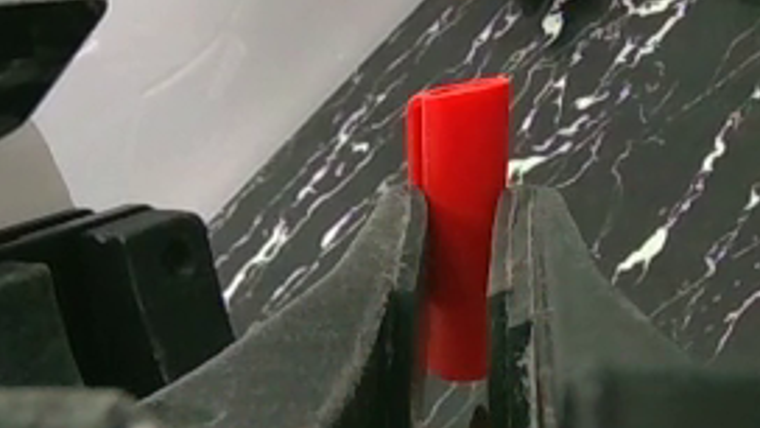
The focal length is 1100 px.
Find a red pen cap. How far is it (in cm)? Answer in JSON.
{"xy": [459, 127], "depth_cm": 14.1}
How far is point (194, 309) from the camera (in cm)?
20.8
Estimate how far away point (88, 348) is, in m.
0.202
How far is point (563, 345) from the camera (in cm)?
8.8
